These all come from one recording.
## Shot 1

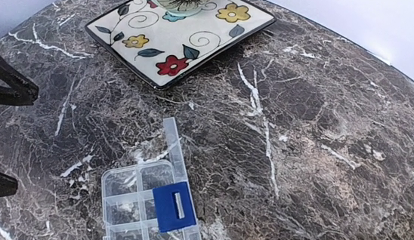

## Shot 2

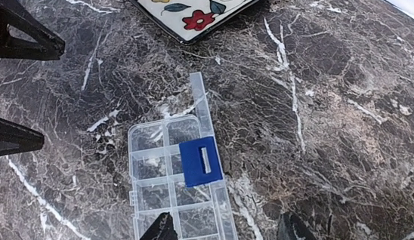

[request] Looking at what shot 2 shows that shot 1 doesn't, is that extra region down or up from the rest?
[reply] down
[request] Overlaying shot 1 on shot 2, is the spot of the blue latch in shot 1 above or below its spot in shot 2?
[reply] below
